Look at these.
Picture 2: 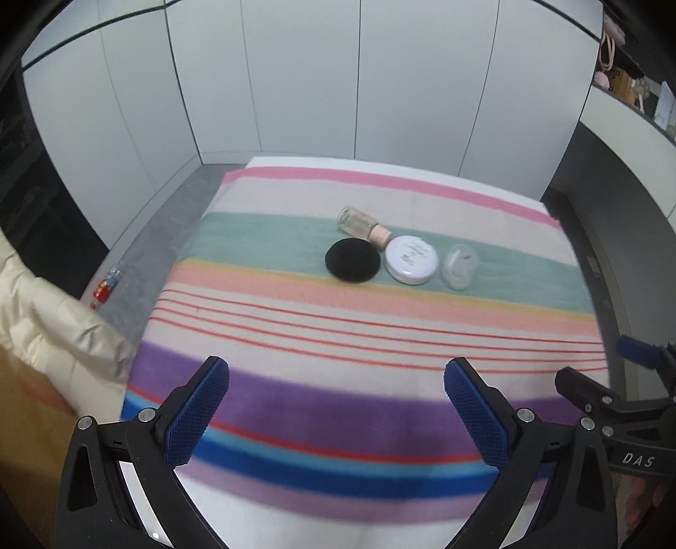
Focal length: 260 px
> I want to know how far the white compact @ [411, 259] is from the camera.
10.0 inches
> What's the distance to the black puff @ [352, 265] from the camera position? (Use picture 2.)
10.2 inches
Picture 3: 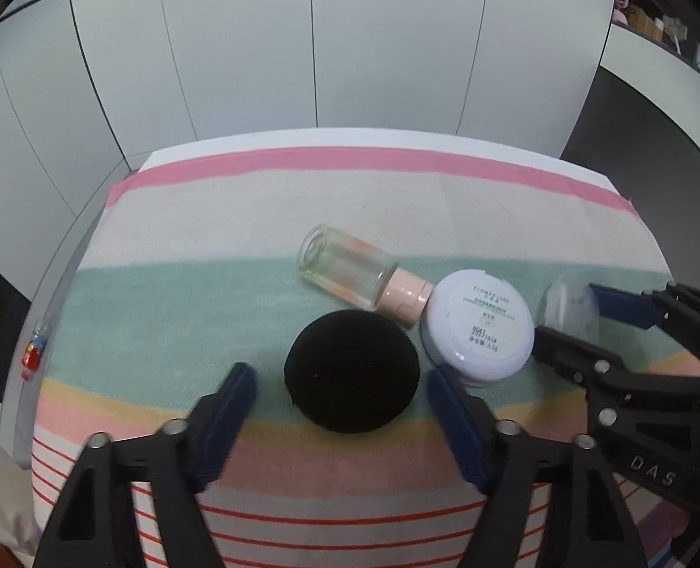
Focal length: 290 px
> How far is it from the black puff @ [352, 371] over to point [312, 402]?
0.8 inches
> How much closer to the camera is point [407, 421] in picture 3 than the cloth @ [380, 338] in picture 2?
4.5 inches
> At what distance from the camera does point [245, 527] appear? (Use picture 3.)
3.2 inches
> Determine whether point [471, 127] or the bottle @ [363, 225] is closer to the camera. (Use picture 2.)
the bottle @ [363, 225]
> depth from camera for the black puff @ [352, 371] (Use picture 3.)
4.3 inches
